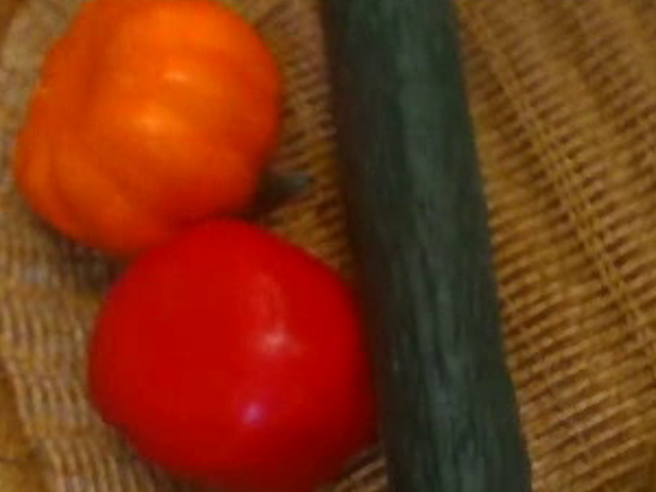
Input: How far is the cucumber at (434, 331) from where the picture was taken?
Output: From the lens, the cucumber at (434, 331) is about 13 inches away.
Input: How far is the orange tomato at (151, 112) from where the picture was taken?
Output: From the lens, the orange tomato at (151, 112) is about 14 inches away.
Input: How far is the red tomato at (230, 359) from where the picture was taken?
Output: From the lens, the red tomato at (230, 359) is about 13 inches away.
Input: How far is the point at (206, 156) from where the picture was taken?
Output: From the lens, the point at (206, 156) is about 14 inches away.
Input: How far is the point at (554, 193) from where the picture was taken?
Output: From the lens, the point at (554, 193) is about 15 inches away.
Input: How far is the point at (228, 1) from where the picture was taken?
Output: From the lens, the point at (228, 1) is about 17 inches away.
